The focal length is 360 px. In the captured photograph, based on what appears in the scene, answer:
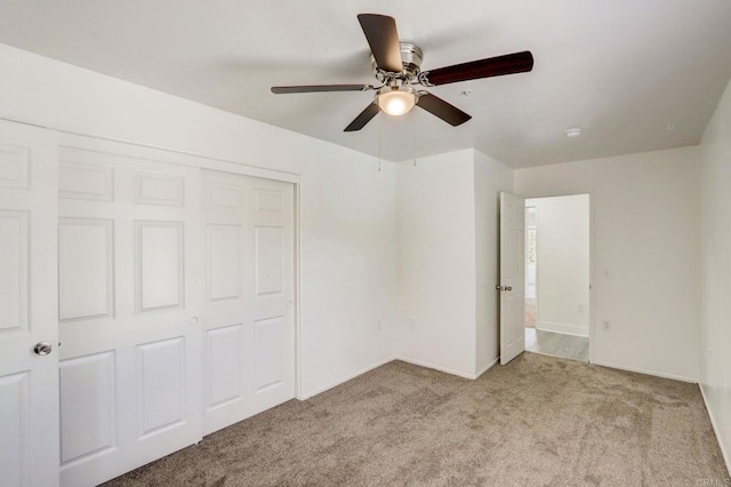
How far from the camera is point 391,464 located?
2.34 m

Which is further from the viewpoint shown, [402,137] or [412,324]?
[412,324]

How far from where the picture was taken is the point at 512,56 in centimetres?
143

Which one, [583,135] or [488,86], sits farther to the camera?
[583,135]

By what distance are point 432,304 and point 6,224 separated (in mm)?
3538

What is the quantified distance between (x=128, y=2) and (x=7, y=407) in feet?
6.48

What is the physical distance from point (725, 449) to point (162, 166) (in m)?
4.11

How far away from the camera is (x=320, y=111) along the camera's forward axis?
2.68 meters

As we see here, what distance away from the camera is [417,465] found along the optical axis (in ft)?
7.63

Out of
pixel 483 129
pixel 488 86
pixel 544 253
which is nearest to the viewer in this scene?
pixel 488 86

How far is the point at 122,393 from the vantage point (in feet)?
7.39

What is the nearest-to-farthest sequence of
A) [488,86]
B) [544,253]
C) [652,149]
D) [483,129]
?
[488,86] < [483,129] < [652,149] < [544,253]

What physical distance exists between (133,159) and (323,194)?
162cm

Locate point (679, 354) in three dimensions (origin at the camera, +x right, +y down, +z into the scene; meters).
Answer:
(3.27, 1.16, 3.74)

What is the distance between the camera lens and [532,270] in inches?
360

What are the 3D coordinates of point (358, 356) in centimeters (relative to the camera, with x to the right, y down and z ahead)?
(-8, 122, 390)

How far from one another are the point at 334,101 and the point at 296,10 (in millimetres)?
950

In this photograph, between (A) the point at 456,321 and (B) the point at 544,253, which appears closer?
(A) the point at 456,321

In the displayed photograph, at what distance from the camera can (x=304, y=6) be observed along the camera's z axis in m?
1.51

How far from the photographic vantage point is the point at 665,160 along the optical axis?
3.78m

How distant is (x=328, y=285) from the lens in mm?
3557

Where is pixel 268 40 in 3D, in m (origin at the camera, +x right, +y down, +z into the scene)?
(-0.48, -1.00, 1.77)

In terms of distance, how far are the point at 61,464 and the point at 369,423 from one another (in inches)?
76.9
